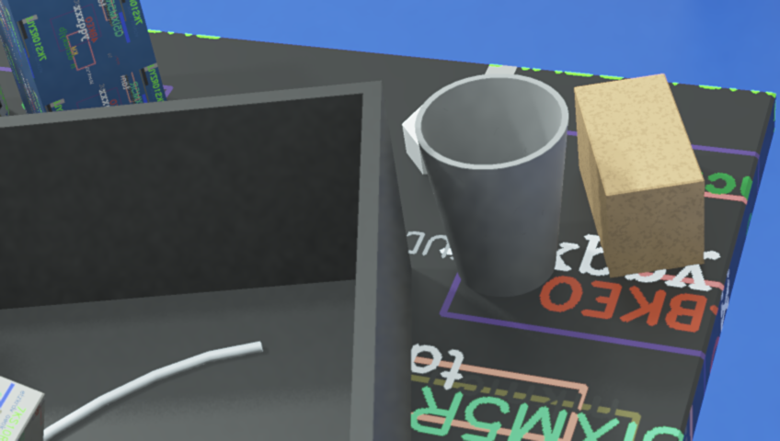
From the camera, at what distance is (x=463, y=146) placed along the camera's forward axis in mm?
804

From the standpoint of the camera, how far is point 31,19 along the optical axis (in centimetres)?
83.2

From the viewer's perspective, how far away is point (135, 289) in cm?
82.8

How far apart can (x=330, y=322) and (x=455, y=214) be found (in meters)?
0.087

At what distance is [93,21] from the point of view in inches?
33.41

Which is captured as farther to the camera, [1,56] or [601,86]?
[1,56]

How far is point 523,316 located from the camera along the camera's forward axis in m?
0.791

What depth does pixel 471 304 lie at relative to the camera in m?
0.802

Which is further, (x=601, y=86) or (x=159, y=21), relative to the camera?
(x=159, y=21)

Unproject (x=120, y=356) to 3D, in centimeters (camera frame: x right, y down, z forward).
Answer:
(-13.4, 6.8, 80.1)

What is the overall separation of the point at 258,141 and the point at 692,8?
174.3 cm

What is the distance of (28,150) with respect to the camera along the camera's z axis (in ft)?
2.520

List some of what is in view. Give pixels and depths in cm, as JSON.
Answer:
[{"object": "box", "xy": [640, 175], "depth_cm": 77.4}]

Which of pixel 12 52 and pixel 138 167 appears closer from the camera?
pixel 138 167

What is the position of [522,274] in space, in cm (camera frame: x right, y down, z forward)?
(6.5, 2.6, 79.2)

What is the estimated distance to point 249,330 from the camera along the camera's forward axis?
0.804 metres

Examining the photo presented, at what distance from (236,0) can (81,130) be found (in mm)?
1849

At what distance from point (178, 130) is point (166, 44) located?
0.865 ft
